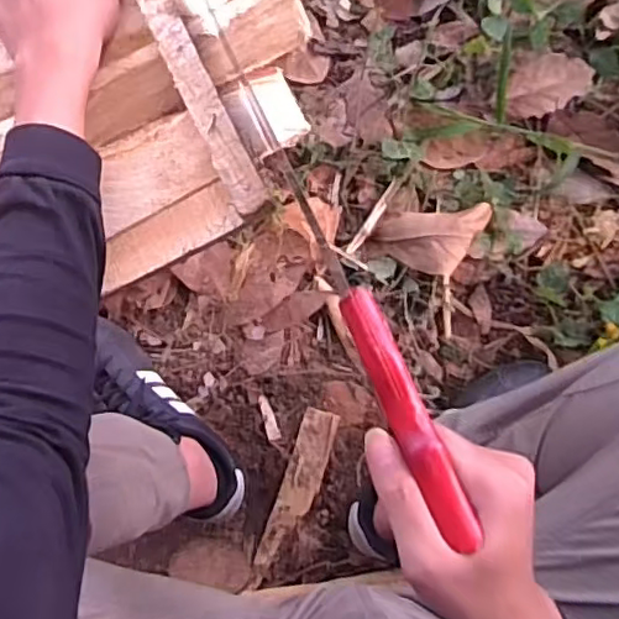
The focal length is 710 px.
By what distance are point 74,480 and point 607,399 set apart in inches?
15.08

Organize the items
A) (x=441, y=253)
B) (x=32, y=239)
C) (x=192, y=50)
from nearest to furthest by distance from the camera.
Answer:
(x=32, y=239), (x=192, y=50), (x=441, y=253)

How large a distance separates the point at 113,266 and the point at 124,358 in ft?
0.96

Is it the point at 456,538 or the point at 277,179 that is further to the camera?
the point at 277,179

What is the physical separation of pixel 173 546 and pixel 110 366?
22.6 cm

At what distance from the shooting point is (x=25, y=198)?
414mm

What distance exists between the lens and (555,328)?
0.76 meters

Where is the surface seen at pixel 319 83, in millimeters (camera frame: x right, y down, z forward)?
(10, -249, 781)

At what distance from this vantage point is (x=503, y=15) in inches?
30.24

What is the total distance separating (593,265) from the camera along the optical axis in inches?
30.48

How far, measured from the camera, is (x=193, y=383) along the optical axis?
789 mm

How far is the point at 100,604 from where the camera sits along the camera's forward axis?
1.499 ft

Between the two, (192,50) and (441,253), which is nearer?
(192,50)

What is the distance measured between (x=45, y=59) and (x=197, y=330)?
39.2 cm

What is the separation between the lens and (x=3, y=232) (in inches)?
16.36

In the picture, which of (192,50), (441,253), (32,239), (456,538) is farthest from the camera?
(441,253)

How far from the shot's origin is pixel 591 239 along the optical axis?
773 millimetres

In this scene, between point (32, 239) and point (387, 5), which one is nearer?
point (32, 239)

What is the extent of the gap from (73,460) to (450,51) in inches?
23.08

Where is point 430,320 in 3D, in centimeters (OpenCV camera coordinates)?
(12.8, 1.1, 77.7)

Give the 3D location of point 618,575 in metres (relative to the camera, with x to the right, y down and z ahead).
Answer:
(0.206, 0.178, 0.505)

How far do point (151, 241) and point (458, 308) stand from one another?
41.8 centimetres

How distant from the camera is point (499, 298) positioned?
31.26 inches
